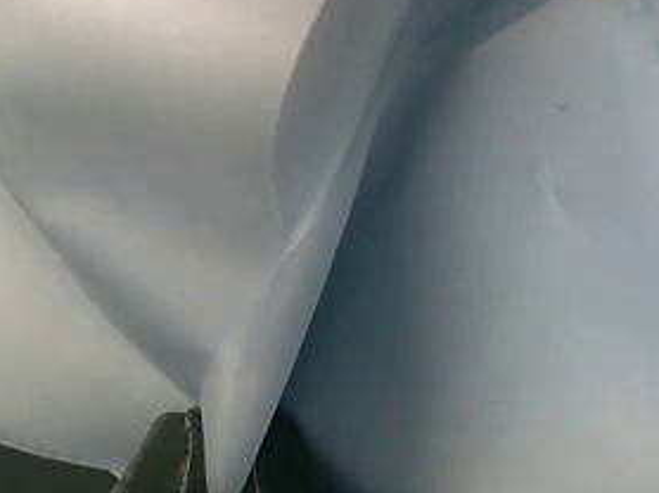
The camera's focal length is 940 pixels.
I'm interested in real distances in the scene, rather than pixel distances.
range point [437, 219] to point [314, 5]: 0.024 meters
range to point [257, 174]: 0.075 meters
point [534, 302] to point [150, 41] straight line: 0.041 meters
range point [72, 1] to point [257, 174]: 0.021 meters
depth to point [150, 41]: 0.074 meters
